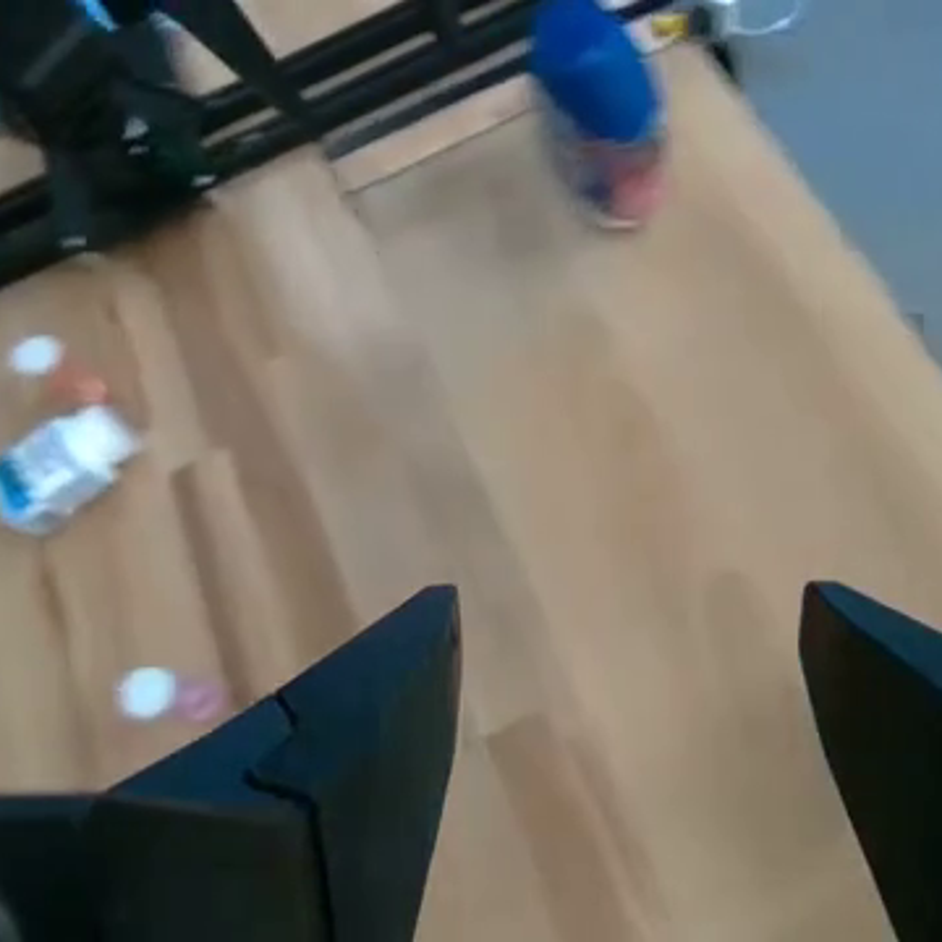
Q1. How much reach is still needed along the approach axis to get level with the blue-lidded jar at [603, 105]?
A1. 26.5 cm forward.

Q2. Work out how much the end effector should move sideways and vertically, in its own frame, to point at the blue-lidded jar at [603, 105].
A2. 0.4 cm right; 7.3 cm up.

